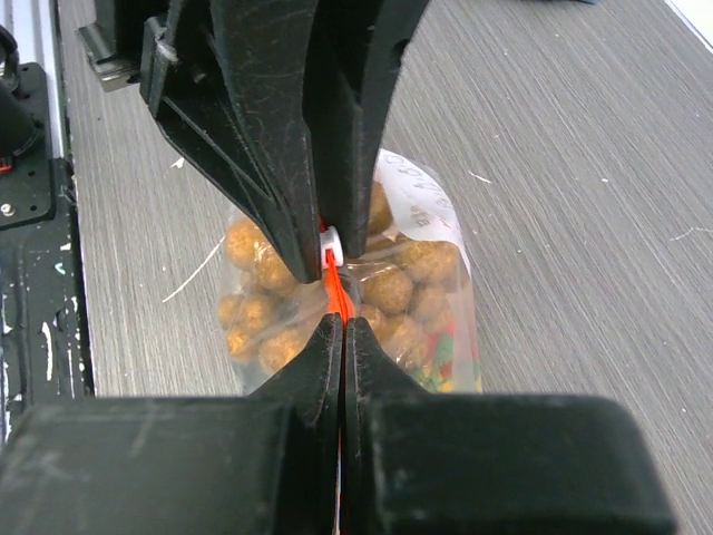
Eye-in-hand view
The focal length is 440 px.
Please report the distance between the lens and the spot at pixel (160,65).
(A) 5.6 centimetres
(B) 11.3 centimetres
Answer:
B
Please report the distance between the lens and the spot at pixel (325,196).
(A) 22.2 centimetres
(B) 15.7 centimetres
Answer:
B
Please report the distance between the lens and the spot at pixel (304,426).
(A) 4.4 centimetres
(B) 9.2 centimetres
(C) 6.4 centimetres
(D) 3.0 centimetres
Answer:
A
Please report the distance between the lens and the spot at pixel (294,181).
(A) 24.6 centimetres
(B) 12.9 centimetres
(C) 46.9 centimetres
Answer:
B
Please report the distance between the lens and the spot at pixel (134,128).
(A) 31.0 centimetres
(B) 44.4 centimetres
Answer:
B
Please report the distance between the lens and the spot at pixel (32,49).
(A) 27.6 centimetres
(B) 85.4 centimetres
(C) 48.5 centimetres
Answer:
C
